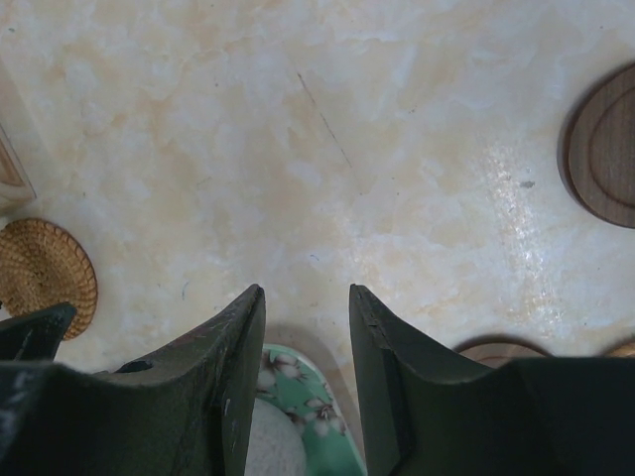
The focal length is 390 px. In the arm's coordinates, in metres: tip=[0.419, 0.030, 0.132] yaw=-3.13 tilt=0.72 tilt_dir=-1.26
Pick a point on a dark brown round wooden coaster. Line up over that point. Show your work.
Dark brown round wooden coaster: at (598, 158)
Going straight down, the gripper lands at: (353, 240)
Gap right in the image ≈ 0.135 m
Gap up in the image ≈ 0.055 m
Image right, in the arm's axes = (cos(yaw), sin(yaw)) = (cos(-3.13), sin(-3.13)) = (-1.000, -0.012)
Image up, in the arm's axes = (-sin(yaw), cos(yaw)) = (0.012, -1.000)
Move = gap right × image right + gap up × image up = 0.135 × (-1.000, -0.012) + 0.055 × (0.012, -1.000) = (-0.134, -0.057) m
Target = tip + move = (0.419, 0.030) + (-0.134, -0.057) = (0.285, -0.027) m
Distance to move = √((-0.134)² + (-0.057)²) = 0.146 m
Lined up already (within 0.02 m)? 0.146 ≥ 0.02, so no
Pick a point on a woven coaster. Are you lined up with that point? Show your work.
Woven coaster: at (47, 270)
Going straight down, the gripper lands at: (353, 240)
Gap right in the image ≈ -0.254 m
Gap up in the image ≈ -0.038 m
Image right, in the arm's axes = (cos(yaw), sin(yaw)) = (cos(-3.13), sin(-3.13)) = (-1.000, -0.012)
Image up, in the arm's axes = (-sin(yaw), cos(yaw)) = (0.012, -1.000)
Move = gap right × image right + gap up × image up = -0.254 × (-1.000, -0.012) + (-0.038) × (0.012, -1.000) = (0.254, 0.041) m
Target = tip + move = (0.419, 0.030) + (0.254, 0.041) = (0.673, 0.071) m
Distance to move = √(0.254² + 0.041²) = 0.257 m
Lined up (within 0.02 m)? 0.257 ≥ 0.02, so no
